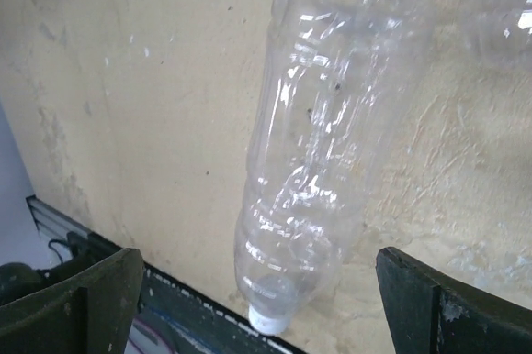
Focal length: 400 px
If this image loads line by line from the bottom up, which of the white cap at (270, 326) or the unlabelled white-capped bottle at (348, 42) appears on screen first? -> The white cap.
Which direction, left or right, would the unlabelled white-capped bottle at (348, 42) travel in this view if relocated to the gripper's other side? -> Left.
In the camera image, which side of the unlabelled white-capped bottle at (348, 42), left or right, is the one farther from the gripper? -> Right.
